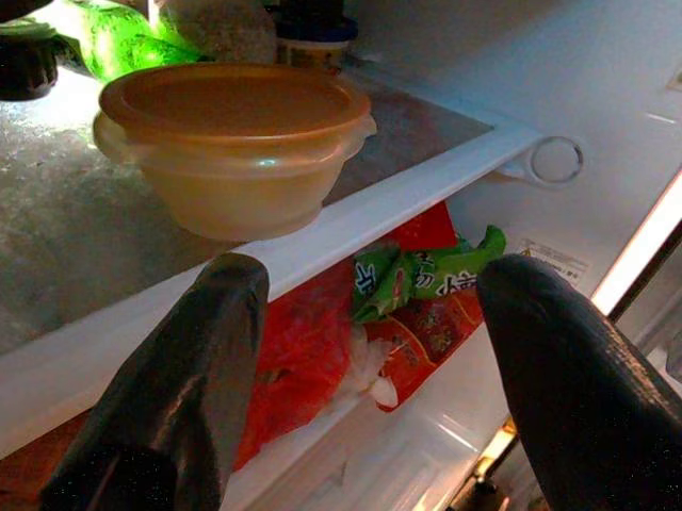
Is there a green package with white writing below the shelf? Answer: Yes, a green package with white writing is below the shelf.
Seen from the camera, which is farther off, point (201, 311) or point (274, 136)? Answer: point (274, 136)
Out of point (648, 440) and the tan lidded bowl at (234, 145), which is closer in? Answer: point (648, 440)
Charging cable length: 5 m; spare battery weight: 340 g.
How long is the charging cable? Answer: 5 m
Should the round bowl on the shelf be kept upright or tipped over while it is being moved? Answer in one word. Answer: Upright
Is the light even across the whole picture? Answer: No, some parts are brightly lit while others, such as the gripper fingers, are very dark.
